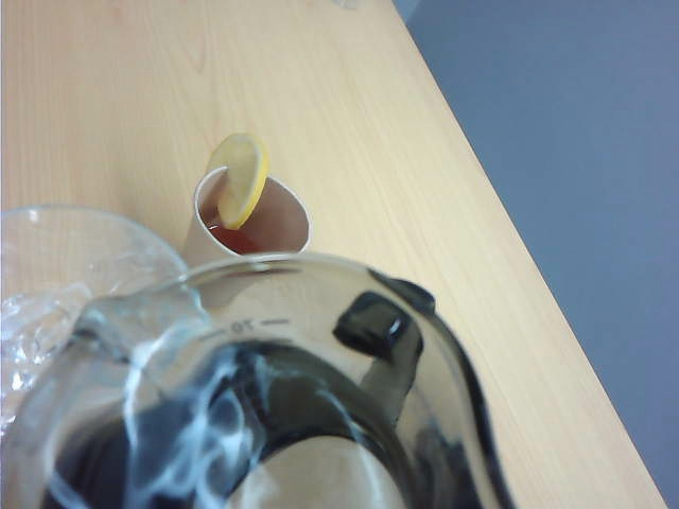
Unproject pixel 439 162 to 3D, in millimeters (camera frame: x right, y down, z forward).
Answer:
(123, -118, 631)

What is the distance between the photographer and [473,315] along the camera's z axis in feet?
1.659

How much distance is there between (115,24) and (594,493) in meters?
0.641

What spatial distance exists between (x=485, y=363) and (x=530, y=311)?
0.120 meters

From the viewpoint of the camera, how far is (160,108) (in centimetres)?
44.0

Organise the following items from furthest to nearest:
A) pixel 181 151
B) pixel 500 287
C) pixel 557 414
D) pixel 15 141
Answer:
pixel 500 287
pixel 557 414
pixel 181 151
pixel 15 141

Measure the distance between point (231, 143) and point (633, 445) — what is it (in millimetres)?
520

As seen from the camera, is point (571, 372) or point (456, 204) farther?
point (456, 204)

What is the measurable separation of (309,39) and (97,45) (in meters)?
0.275

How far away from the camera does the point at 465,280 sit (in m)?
0.529

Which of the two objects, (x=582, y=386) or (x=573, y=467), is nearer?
(x=573, y=467)

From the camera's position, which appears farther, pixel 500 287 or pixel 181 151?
pixel 500 287

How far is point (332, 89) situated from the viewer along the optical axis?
59.7 cm

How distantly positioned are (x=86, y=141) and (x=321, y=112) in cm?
26.1

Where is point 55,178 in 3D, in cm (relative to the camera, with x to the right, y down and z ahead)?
(-21.1, -5.4, 35.4)

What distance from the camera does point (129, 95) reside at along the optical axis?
0.430m

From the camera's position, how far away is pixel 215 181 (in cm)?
31.5

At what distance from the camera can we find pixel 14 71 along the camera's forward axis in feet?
1.258

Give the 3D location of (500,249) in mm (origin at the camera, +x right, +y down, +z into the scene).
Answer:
(190, -4, 594)

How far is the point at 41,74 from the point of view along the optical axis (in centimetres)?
39.5

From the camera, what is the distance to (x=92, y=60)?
0.430 meters

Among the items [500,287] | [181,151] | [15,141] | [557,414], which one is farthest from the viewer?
[500,287]

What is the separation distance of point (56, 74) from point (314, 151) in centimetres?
24.0
